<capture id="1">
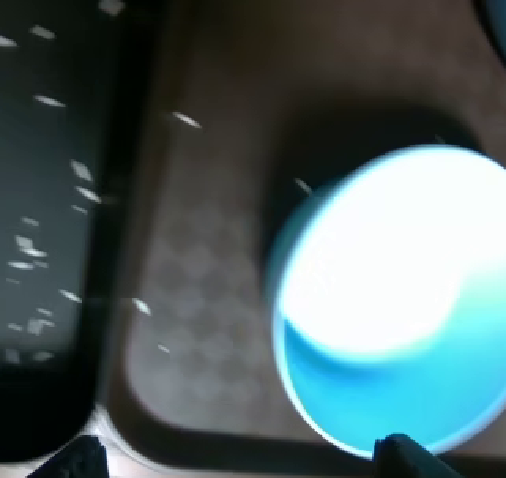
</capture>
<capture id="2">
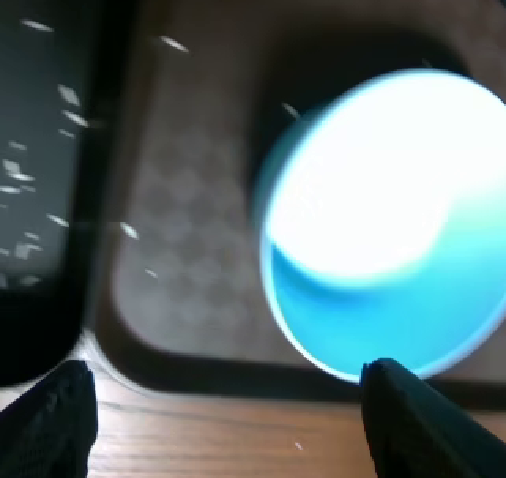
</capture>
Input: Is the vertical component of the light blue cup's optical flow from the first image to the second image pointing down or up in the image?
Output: Up
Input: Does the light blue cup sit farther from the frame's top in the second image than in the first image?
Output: No
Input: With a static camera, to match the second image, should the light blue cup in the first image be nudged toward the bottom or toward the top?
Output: Toward the top
